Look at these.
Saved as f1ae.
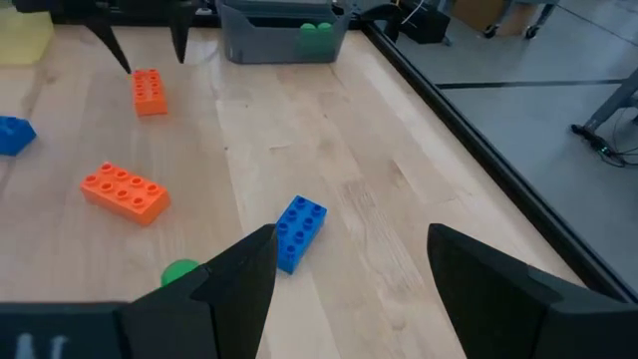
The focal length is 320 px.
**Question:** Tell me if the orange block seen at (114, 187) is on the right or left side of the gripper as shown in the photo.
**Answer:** Left.

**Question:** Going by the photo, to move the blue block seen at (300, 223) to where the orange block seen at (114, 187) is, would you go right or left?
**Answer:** Left.

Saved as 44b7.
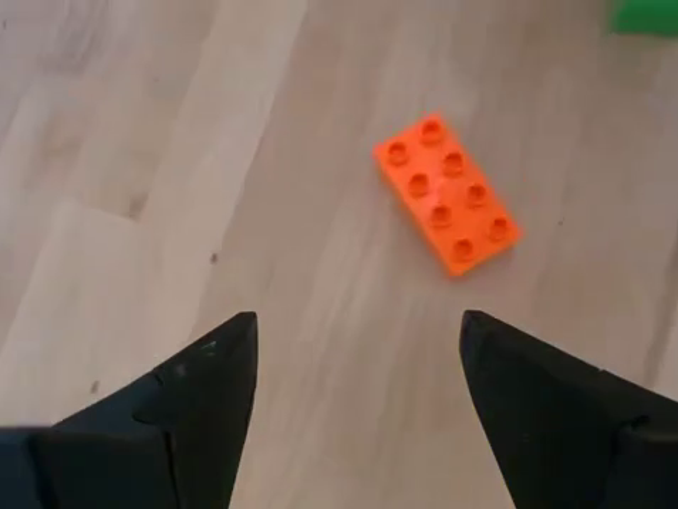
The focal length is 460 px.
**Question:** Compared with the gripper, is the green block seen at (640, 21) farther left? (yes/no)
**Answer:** No.

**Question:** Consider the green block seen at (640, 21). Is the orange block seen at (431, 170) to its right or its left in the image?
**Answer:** Left.

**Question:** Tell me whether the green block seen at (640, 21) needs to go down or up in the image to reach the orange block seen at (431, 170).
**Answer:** Down.

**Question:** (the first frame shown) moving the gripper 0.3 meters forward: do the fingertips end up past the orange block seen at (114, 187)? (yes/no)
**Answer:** Yes.

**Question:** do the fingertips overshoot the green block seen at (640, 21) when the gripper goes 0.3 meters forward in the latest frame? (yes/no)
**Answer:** Yes.

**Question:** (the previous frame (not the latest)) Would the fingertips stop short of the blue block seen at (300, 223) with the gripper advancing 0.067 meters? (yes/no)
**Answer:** Yes.

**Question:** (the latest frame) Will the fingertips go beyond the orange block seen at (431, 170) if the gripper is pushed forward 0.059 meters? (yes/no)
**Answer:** No.

